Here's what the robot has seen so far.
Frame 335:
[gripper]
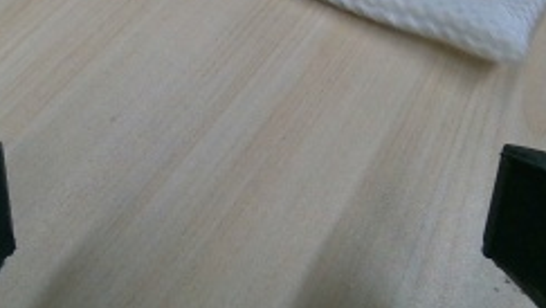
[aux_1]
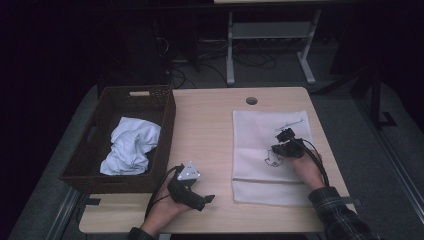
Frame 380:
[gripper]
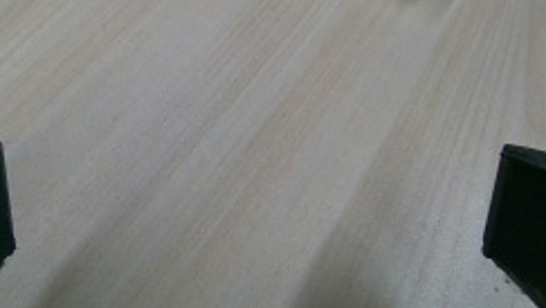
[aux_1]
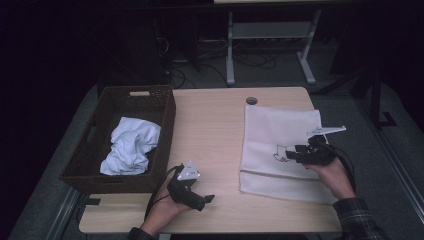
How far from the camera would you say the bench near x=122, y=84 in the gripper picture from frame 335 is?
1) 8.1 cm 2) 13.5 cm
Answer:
2)
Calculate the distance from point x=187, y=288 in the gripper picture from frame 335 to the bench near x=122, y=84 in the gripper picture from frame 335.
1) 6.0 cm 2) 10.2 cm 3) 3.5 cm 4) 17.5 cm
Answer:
1)
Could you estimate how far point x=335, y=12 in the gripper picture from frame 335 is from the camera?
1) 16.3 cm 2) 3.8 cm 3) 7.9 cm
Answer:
1)
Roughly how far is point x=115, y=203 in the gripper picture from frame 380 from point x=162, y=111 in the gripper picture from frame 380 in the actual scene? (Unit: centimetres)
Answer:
3.0 cm
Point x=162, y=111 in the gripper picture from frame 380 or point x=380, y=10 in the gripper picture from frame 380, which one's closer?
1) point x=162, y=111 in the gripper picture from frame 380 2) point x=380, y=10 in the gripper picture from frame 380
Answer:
1)
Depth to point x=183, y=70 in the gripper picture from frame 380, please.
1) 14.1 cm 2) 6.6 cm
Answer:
1)
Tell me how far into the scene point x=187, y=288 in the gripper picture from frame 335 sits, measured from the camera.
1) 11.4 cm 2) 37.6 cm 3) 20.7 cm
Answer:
1)
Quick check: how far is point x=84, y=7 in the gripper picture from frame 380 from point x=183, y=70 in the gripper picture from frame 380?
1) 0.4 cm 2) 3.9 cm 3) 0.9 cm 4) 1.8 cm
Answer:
2)
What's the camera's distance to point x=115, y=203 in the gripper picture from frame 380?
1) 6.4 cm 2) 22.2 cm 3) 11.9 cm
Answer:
3)
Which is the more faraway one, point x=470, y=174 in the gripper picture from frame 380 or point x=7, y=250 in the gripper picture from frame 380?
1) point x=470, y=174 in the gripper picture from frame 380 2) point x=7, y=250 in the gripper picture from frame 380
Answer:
1)
